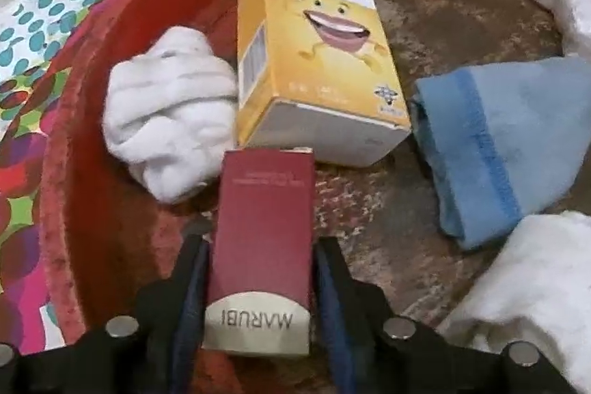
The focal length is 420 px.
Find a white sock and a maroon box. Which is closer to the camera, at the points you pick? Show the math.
White sock: pixel (168, 119), depth ≈ 13.6 cm
Maroon box: pixel (262, 245), depth ≈ 10.4 cm
Depths: 10.4 < 13.6
Answer: maroon box
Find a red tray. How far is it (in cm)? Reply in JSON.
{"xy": [103, 278], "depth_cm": 11.7}
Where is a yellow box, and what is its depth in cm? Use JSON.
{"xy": [312, 53], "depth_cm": 13.0}
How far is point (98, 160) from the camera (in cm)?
13.8
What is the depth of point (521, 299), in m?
0.076
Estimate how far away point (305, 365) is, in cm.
11.7
